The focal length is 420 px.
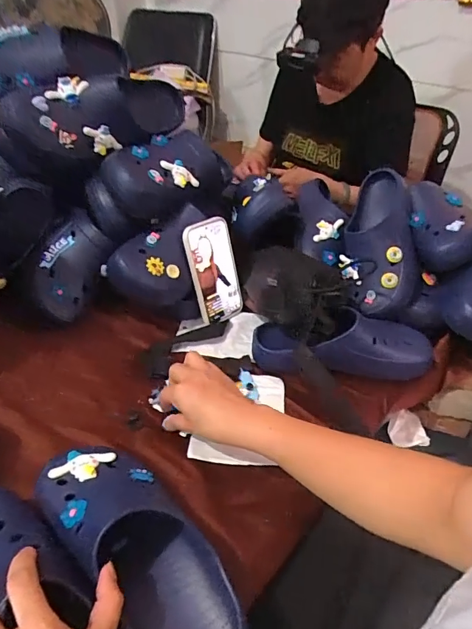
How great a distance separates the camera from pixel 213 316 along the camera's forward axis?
69.3 centimetres

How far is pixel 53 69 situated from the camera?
597 millimetres

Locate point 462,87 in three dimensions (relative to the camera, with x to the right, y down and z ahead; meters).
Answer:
(0.789, -0.791, 1.470)

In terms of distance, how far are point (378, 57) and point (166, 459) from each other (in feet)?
3.405

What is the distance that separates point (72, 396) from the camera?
0.570m

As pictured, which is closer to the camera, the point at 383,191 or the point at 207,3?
the point at 383,191

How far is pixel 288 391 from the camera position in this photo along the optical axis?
0.623 metres

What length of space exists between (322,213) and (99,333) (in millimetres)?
428

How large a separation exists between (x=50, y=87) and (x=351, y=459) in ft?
2.076

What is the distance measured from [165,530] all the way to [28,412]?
253 mm

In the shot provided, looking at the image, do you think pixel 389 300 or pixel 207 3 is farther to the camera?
pixel 207 3

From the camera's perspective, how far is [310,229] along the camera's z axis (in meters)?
0.730

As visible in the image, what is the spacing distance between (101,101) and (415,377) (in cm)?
61.0

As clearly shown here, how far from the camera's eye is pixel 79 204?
654 mm

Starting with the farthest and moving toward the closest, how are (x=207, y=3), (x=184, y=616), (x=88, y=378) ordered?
(x=207, y=3), (x=88, y=378), (x=184, y=616)

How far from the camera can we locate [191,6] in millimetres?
2180

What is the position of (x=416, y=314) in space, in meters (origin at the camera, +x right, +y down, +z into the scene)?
(0.298, 0.001, 0.695)

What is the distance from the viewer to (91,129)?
0.615 m

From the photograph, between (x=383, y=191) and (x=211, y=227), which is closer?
(x=211, y=227)

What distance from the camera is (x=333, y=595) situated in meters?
0.453

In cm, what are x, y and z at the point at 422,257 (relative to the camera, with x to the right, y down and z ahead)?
(29.9, -9.1, 67.7)

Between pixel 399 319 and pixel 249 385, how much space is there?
0.939ft

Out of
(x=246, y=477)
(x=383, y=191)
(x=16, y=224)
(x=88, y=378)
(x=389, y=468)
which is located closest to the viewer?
(x=389, y=468)
